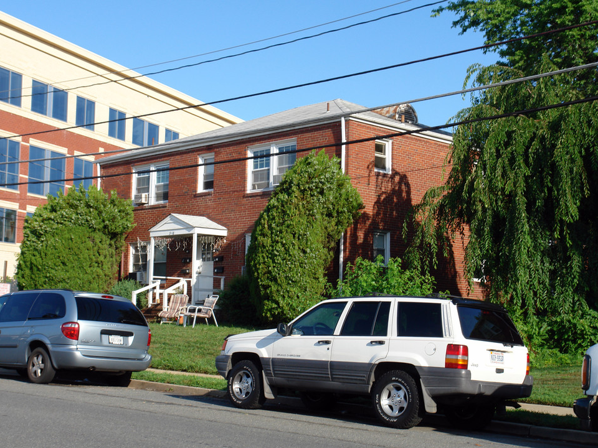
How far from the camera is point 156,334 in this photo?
1849 centimetres

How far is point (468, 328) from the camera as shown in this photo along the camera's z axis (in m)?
8.54

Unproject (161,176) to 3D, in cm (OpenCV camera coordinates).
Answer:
(-516, -179, 2584)

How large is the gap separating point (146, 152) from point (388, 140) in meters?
9.65

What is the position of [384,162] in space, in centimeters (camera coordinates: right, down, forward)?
(267, -195, 2159)

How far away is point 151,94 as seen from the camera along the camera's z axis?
1904 inches

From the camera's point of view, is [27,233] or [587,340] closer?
[587,340]

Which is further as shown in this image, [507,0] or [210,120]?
[210,120]

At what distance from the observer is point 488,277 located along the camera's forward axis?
16.1m

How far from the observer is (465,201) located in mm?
16319

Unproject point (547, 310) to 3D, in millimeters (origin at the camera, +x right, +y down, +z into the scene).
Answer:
(5570, 1936, 15409)

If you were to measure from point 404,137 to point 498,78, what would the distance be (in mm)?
5882

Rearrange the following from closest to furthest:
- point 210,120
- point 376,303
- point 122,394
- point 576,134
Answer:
point 376,303 < point 122,394 < point 576,134 < point 210,120

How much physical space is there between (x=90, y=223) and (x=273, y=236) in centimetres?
867

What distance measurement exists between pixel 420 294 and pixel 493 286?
2013mm

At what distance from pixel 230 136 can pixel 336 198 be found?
5.80 m

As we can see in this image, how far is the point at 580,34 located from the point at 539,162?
6.50m

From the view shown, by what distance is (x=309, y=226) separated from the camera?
61.6 feet

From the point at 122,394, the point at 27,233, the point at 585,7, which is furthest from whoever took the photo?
the point at 27,233

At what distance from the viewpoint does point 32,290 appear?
527 inches

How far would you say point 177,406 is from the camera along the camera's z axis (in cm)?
1012

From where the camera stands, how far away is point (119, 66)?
45.5m

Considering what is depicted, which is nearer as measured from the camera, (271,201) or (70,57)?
(271,201)
